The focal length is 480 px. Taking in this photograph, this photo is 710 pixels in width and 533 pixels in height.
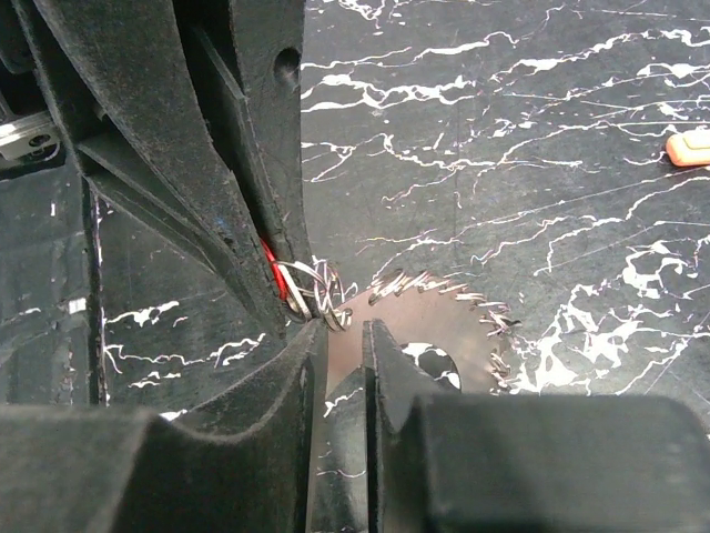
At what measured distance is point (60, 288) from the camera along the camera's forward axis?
300 mm

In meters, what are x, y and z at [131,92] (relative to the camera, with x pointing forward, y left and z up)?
(0.092, 0.042, 0.033)

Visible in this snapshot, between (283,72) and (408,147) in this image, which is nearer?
(283,72)

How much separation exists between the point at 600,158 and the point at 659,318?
0.12 metres

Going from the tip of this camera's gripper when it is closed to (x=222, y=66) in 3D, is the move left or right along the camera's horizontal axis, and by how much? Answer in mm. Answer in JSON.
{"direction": "left", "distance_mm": 25}

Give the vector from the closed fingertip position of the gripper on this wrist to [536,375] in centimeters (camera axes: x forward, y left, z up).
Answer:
(11.3, -10.4, -4.1)

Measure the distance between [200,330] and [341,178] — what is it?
13.5 centimetres

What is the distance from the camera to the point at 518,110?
1.159 ft

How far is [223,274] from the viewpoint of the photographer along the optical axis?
0.15 m

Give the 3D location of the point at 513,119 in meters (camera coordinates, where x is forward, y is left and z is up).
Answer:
(0.350, -0.116, 0.108)

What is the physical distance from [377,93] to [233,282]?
0.864ft

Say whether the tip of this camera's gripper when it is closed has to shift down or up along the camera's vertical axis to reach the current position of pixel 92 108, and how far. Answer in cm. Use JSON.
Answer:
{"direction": "up", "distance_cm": 5.8}

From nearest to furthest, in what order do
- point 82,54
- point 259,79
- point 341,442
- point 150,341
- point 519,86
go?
point 82,54
point 259,79
point 341,442
point 150,341
point 519,86

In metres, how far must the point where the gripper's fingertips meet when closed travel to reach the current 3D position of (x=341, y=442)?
0.12

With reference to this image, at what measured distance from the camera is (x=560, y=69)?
37.3 centimetres

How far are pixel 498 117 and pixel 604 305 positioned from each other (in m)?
0.16

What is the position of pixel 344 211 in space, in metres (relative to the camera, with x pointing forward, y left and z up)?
(0.317, 0.007, 0.036)

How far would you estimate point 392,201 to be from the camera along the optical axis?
31.9 cm

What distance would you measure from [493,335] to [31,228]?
304mm

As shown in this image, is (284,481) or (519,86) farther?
(519,86)

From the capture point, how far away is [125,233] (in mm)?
314

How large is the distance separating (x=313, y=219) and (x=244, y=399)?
0.24 meters

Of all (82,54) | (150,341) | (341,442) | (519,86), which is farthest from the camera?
(519,86)

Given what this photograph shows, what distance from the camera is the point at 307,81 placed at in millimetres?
374

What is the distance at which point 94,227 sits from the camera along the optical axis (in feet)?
1.04

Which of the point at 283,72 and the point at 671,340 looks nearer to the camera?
the point at 283,72

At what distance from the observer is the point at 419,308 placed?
0.576ft
